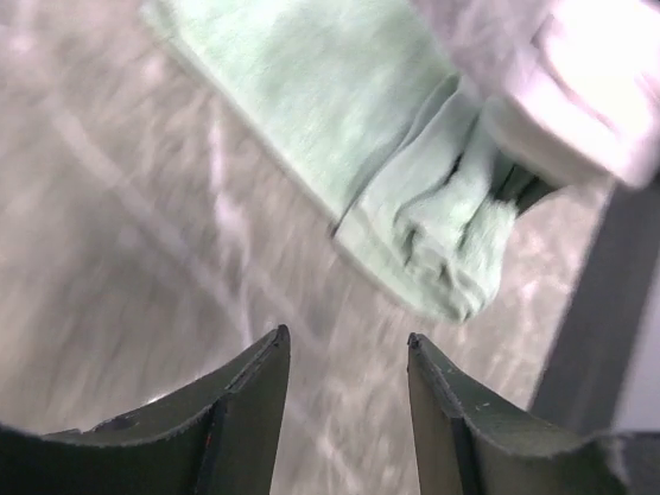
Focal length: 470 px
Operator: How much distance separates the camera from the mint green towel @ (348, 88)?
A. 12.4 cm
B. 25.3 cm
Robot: B
